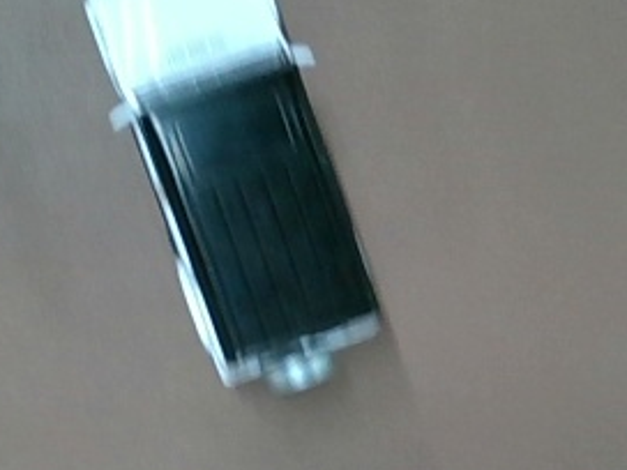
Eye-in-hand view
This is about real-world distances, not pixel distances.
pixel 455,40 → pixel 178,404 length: 14 centimetres
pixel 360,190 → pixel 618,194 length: 8 centimetres
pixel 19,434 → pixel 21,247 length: 6 centimetres
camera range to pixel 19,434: 27 centimetres
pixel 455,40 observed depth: 29 centimetres
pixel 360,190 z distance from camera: 29 centimetres
